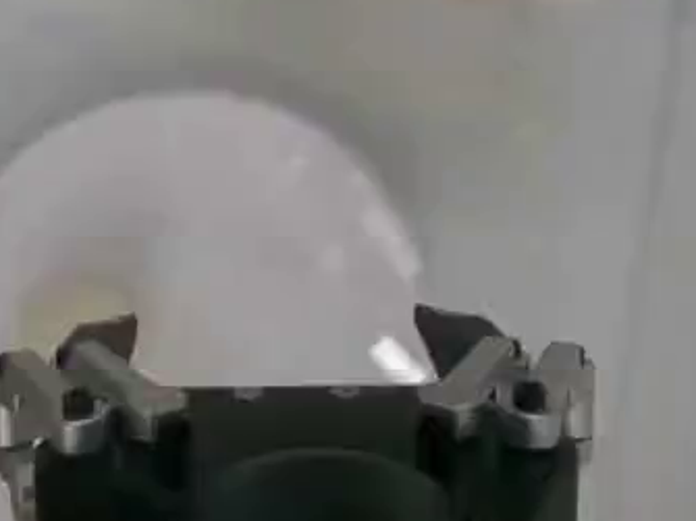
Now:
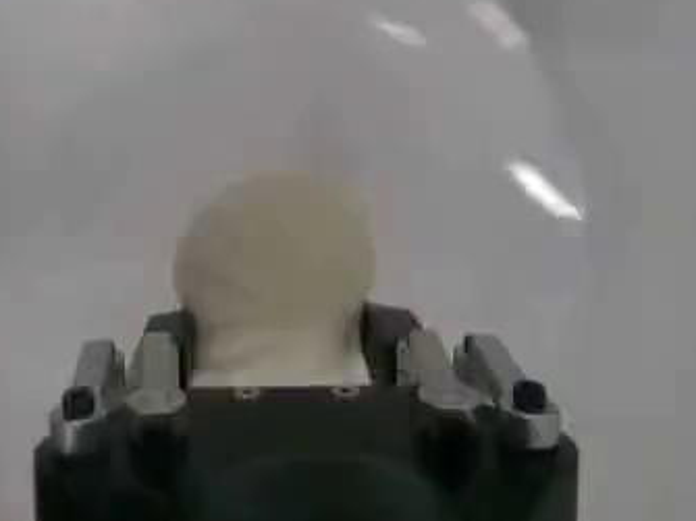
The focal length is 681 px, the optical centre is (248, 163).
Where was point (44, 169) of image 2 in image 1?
[38, 279]
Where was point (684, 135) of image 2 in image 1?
[520, 291]
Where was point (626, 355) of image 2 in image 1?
hidden
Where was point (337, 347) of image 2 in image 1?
hidden
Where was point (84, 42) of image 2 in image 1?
[79, 192]
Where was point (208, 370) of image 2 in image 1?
hidden
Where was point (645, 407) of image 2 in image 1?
hidden
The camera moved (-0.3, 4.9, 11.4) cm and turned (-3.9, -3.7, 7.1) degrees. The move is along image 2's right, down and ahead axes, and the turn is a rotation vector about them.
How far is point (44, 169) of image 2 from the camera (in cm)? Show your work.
In image 1: (38, 279)
Lens distortion: small
Corrected for the turn = (38, 279) rotated by (3.9, 3.7, -7.1) degrees = (100, 252)
Parallax in y = 252 - 169 = 83 px
Pixels from centre = 252 - 163 = 89 px
Depth = (focal length * move down - pixels from centre * move ahead) / parallax = (681 * 4.9 - 89 * 11.4) / 83 = (3336.9 - 1014.6) / 83 = 2322.3 / 83 = 28.0 cm
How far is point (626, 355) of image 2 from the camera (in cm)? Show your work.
In image 1: hidden, so can't triangulate
Estimated depth: about 36.4 cm
